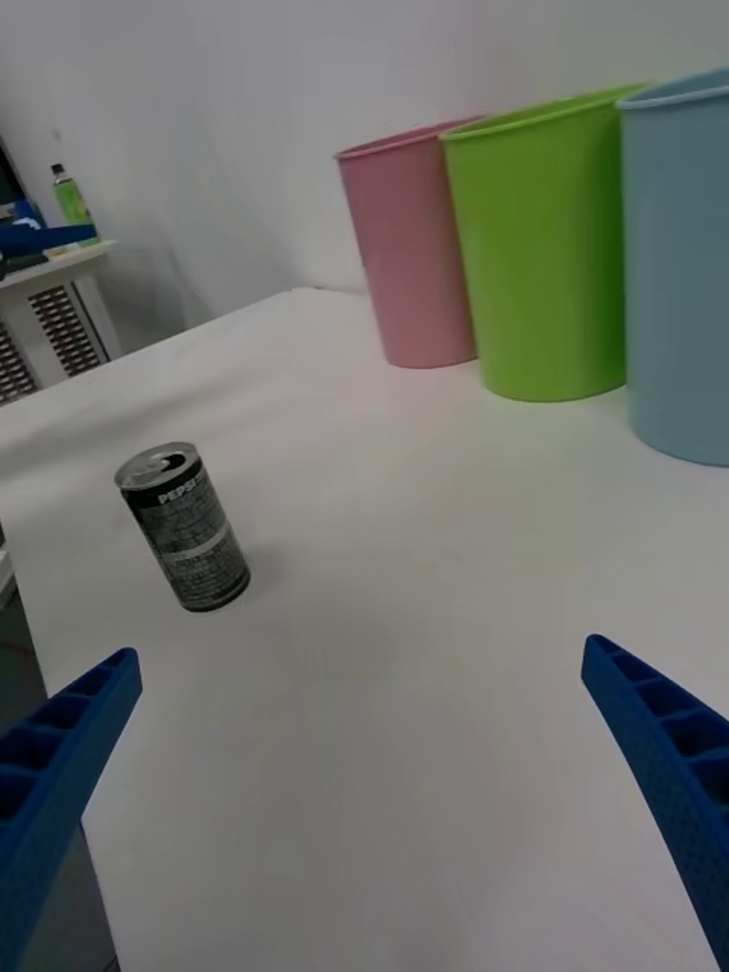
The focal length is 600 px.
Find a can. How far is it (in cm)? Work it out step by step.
Position in the image: (186, 526)
Edges: (148, 450), (225, 605)
Size in pixels = √((225 − 148)² + (605 − 450)²) = 173 px
Real size ≈ 11.2 cm
Distance = focal length × real size / size in pixels = 600 × 11.2 / 173 = 38.8 cm
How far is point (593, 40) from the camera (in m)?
0.510
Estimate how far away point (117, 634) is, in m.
0.397
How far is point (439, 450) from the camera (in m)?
0.505
